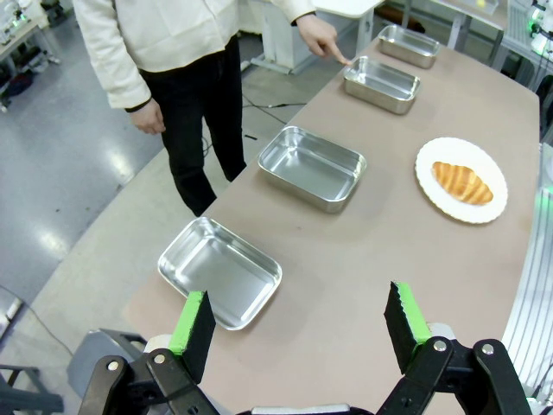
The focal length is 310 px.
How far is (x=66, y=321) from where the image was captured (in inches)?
55.18

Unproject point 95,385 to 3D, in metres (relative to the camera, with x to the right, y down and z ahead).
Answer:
(-0.055, 0.053, 0.074)

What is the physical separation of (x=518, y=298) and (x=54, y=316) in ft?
6.829

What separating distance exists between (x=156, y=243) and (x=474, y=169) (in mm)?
1510

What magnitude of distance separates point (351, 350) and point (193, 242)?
0.320 meters

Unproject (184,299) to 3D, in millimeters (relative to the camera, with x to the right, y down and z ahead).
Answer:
(-157, 149, 506)

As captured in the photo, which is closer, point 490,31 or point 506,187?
point 506,187

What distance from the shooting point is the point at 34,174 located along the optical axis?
77.67 inches

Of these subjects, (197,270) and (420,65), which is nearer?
(197,270)

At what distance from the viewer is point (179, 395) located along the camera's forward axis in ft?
0.248

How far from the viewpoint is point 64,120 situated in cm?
226.3

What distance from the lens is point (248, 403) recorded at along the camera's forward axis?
0.416 meters

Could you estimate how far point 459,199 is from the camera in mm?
551

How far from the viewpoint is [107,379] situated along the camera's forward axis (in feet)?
0.253

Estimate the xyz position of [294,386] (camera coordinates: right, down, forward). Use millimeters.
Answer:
(27, 265, 426)

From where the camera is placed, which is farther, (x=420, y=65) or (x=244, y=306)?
(x=420, y=65)

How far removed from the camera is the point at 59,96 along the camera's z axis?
2.496 meters

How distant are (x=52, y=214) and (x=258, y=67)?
6.294 ft

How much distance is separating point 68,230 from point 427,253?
197.8 centimetres

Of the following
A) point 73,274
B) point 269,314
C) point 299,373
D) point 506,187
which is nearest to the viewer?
point 299,373

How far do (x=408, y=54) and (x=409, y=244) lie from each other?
606 millimetres

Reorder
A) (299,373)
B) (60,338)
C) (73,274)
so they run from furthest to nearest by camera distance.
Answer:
1. (73,274)
2. (60,338)
3. (299,373)

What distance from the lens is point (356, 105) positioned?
725mm
